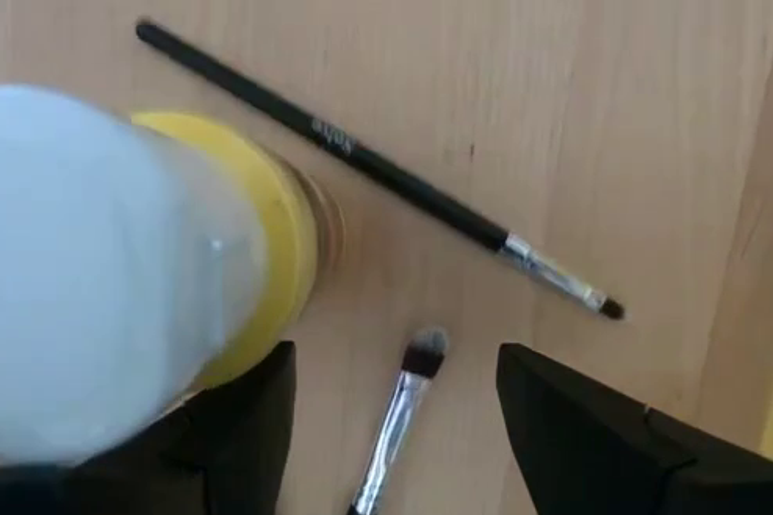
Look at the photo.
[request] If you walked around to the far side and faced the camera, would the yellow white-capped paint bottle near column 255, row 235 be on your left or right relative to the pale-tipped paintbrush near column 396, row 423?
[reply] Right.
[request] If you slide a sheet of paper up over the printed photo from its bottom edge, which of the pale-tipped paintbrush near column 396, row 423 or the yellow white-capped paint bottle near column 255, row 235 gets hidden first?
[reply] The pale-tipped paintbrush.
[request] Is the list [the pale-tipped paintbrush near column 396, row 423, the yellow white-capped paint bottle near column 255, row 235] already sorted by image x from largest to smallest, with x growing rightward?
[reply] Yes.
